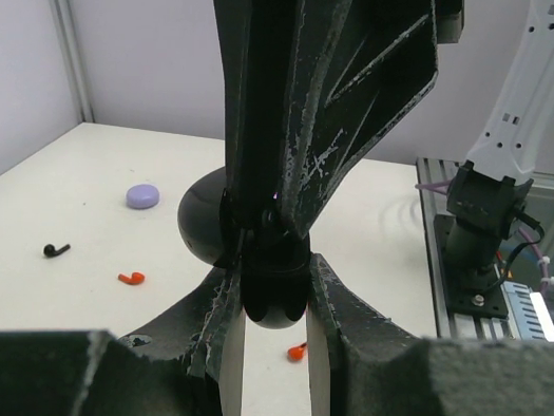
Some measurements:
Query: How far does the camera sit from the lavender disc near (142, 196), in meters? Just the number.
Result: 0.632
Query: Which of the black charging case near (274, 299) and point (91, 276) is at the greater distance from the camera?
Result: point (91, 276)
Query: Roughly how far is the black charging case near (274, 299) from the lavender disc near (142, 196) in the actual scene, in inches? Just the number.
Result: 21.9
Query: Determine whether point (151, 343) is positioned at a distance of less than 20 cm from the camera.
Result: Yes.
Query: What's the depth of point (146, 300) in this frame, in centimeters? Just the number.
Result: 48.2
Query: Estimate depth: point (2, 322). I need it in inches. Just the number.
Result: 17.6
